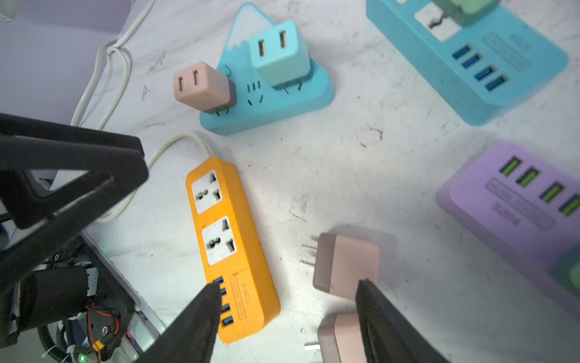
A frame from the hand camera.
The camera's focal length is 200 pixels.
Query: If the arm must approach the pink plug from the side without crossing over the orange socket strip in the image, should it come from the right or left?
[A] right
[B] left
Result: A
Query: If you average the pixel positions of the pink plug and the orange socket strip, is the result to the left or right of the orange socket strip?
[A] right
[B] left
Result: A
